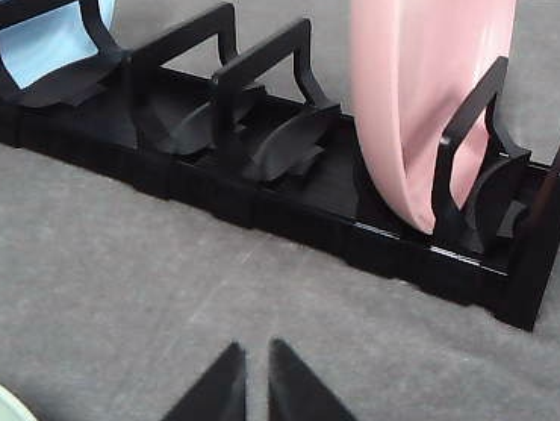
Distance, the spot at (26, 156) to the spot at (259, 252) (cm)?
16.5cm
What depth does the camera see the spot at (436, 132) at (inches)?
14.5in
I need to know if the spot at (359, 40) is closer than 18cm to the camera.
No
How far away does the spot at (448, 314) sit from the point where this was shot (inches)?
12.2in
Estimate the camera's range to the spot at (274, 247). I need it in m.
0.344m
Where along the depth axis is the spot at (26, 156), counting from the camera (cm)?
40.6cm
